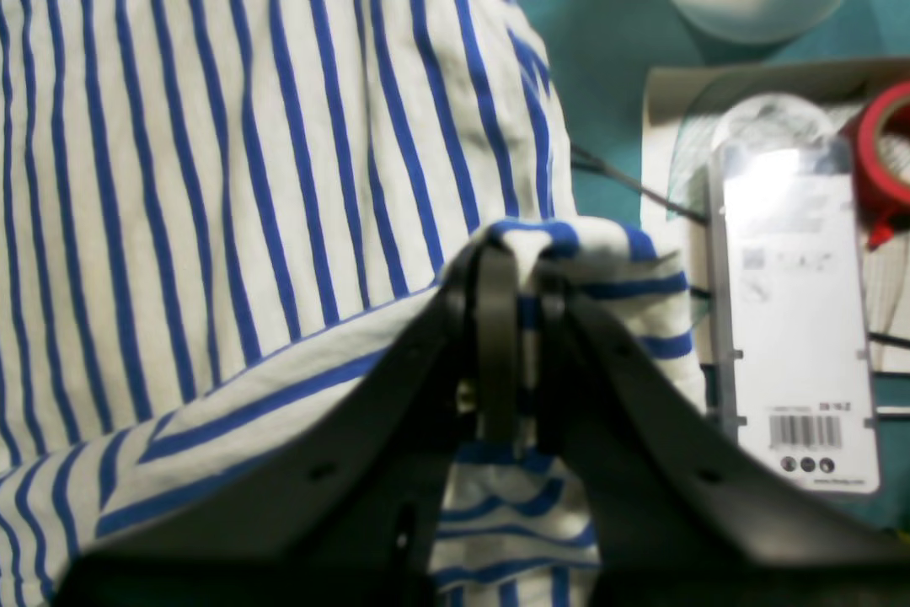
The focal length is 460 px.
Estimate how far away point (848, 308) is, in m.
0.160
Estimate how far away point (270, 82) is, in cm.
19.4
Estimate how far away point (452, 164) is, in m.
0.181
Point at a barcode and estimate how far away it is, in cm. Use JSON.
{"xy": [799, 431], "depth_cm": 15.6}
